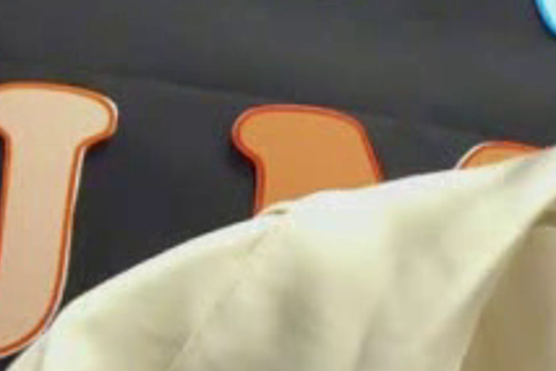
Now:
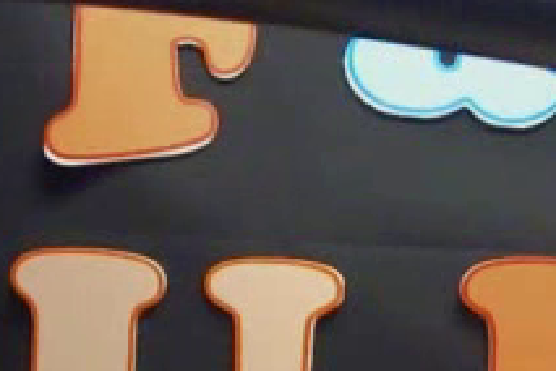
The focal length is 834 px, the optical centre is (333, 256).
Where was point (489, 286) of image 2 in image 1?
[262, 131]
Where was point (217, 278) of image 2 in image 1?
out of view
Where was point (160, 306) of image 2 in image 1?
out of view
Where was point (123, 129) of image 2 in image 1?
out of view
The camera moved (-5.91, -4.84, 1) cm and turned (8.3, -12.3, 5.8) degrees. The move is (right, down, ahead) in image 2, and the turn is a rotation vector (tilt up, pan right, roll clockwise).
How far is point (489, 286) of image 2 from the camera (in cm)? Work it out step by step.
Match in image 1: (262, 131)
Lens distortion: too large to triangulate
Depth ≈ 79.6 cm
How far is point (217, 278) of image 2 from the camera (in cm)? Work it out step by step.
Match in image 1: out of view, so can't triangulate
Depth ≈ 80.3 cm
